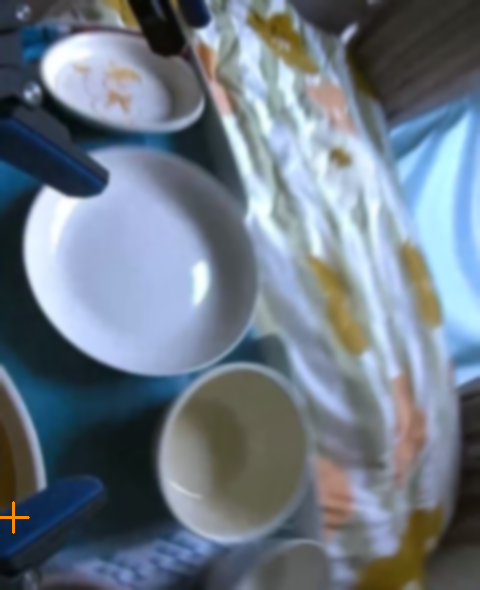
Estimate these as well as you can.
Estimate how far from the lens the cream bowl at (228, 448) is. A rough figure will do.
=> 23 centimetres.
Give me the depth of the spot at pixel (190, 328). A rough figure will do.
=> 24 centimetres.
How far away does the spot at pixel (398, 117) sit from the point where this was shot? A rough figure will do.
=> It's about 117 centimetres away.
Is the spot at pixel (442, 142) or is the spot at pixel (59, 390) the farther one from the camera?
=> It's the spot at pixel (442, 142).
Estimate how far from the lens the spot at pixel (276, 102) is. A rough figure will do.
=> I'd say 80 centimetres.
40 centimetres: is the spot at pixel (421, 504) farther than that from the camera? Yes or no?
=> yes
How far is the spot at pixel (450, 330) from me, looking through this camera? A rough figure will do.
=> 118 centimetres from the camera.
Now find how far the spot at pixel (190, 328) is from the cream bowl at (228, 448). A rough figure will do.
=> About 9 centimetres.
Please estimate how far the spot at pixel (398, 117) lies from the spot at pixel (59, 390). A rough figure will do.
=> Estimated: 152 centimetres.
